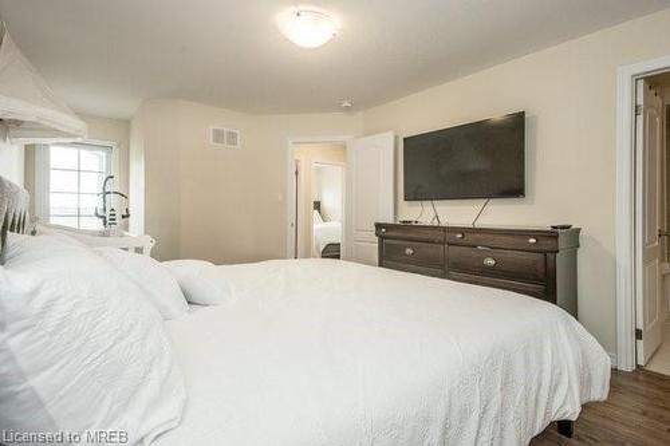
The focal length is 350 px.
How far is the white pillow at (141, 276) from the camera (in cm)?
136.1
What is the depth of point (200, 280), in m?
1.545
